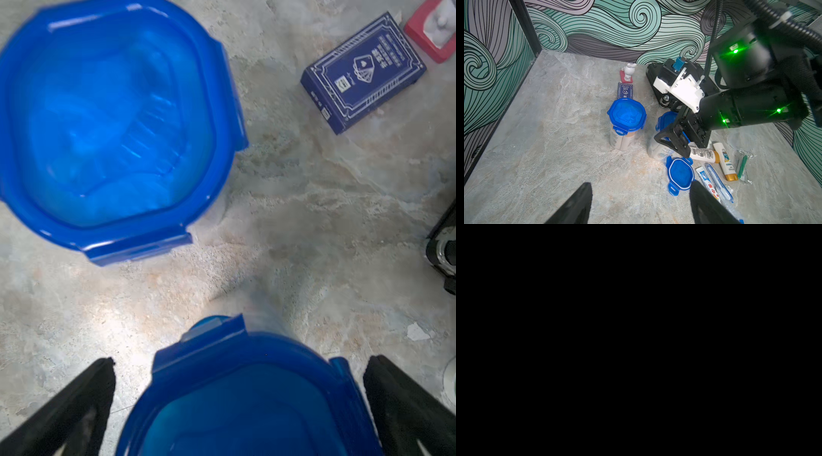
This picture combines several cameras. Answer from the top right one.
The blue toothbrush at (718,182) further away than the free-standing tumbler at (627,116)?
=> yes
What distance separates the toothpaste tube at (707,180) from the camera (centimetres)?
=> I'd estimate 38.5cm.
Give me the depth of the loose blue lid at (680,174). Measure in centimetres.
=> The depth is 37.6cm.
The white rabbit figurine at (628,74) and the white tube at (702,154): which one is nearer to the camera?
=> The nearer one is the white tube.
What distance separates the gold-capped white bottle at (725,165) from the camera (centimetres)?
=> Somewhere near 42.0cm.
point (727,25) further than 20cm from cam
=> yes
